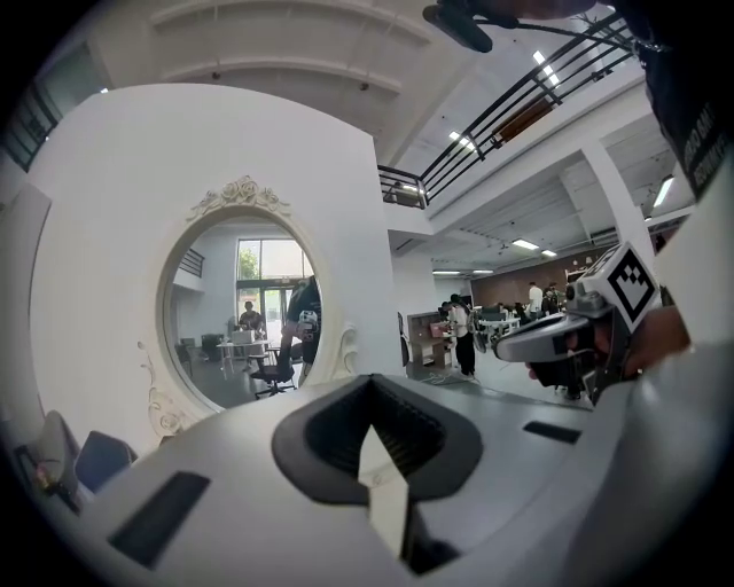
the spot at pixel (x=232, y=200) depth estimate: 36.7 cm
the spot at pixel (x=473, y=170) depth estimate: 197.4 cm
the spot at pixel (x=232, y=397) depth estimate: 35.3 cm
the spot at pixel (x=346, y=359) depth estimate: 44.3 cm
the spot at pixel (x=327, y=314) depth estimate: 43.8 cm
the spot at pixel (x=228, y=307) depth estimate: 38.6 cm
